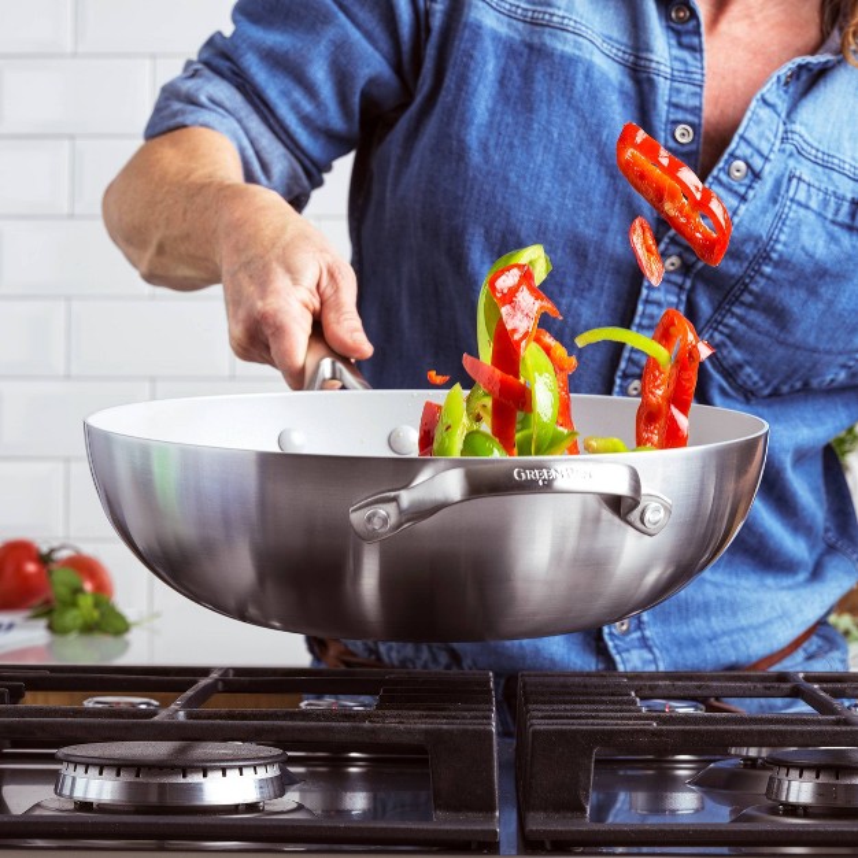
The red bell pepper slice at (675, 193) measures 2.5 centimeters across.
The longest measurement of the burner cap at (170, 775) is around 9.4 centimeters.
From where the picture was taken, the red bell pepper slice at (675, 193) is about 104.6 centimeters away.
